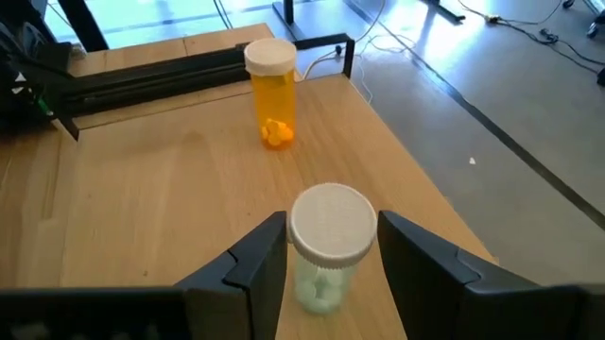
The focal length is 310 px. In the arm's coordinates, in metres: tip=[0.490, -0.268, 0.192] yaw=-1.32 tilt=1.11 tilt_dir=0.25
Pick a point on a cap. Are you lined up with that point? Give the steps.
Cap: at (333, 216)
Going straight down, the gripper lands at: (338, 222)
Offset right in the image ~ -0.003 m
Offset up in the image ~ -0.008 m
Image right, in the arm's axes = (cos(yaw), sin(yaw)) = (cos(-1.32), sin(-1.32)) = (0.248, -0.969)
Image up, in the arm's axes = (-sin(yaw), cos(yaw)) = (0.969, 0.248)
Move = offset right * image right + offset up * image up = -0.003 * (0.248, -0.969) + (-0.008) * (0.969, 0.248) = (-0.008, 0.001) m
Target = tip + move = (0.490, -0.268) + (-0.008, 0.001) = (0.482, -0.267) m
Distance to move = sqrt((-0.008)**2 + 0.001**2) = 0.008 m
Lined up (within 0.02 m)? 0.008 < 0.02, so yes
